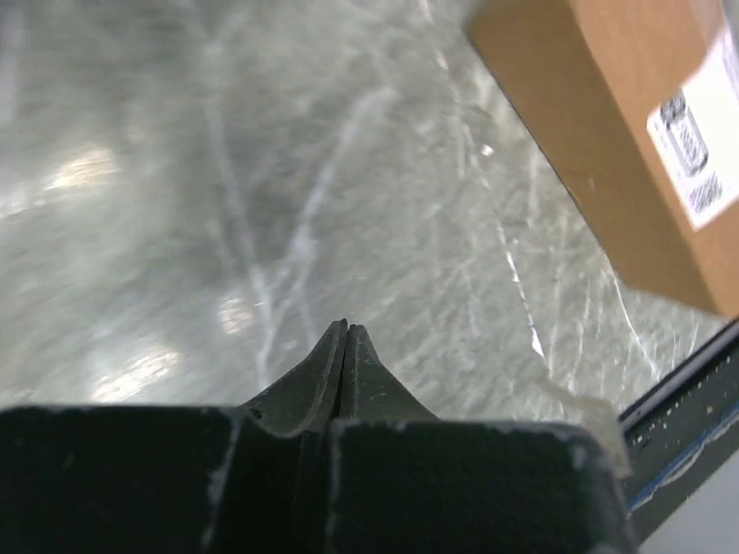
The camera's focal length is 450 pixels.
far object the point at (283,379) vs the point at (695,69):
point at (695,69)
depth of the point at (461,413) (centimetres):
30
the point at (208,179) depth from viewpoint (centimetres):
21
